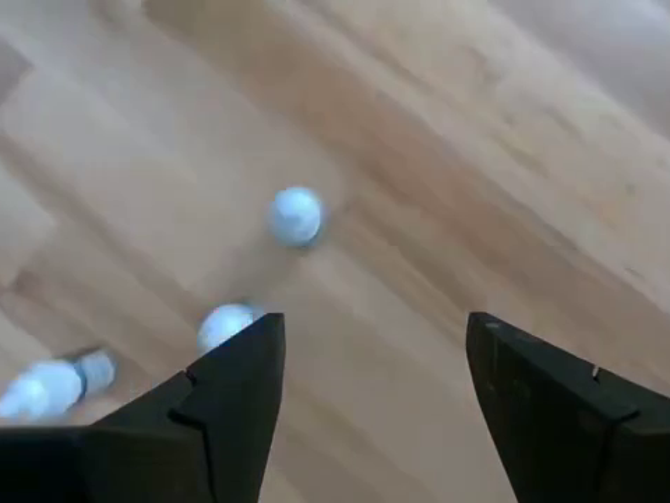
Operator: The point at x=74, y=67 closer than 50 centimetres to the lens?
[A] Yes [B] No
Robot: [A] Yes
Operator: Camera-to-point at x=157, y=113 range?
[A] 9 centimetres [B] 80 centimetres [C] 38 centimetres [D] 19 centimetres
Robot: [D] 19 centimetres
Operator: Next, the distance between the point at x=74, y=67 and the point at x=479, y=224.
[A] 18 centimetres [B] 26 centimetres
Robot: [A] 18 centimetres
Operator: Give me the range from the camera to the point at x=334, y=358.
[A] 18 centimetres [B] 32 centimetres
Robot: [A] 18 centimetres
Operator: Camera-to-point at x=229, y=415 range?
[A] 4 centimetres [B] 7 centimetres [C] 13 centimetres [D] 2 centimetres
Robot: [B] 7 centimetres
Operator: the depth at the point at x=547, y=175?
[A] 39 centimetres [B] 18 centimetres
Robot: [B] 18 centimetres
Operator: Please estimate how far the point at x=483, y=90 lies from the point at x=229, y=415.
[A] 36 centimetres [B] 17 centimetres
Robot: [B] 17 centimetres
Operator: Is the point at x=479, y=224 less than 10 centimetres away from where the picture was taken?
[A] Yes [B] No
Robot: [B] No
